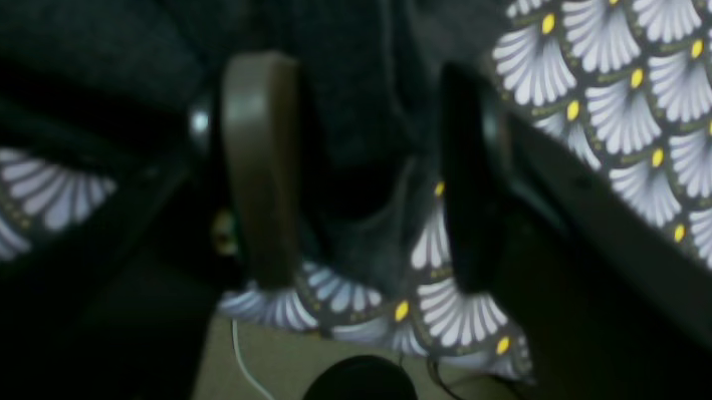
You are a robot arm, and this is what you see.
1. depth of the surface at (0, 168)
roughly 133 mm
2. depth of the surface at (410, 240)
roughly 156 mm
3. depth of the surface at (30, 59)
roughly 116 mm
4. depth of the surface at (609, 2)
roughly 170 mm
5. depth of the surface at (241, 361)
roughly 980 mm
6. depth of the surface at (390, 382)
roughly 1050 mm
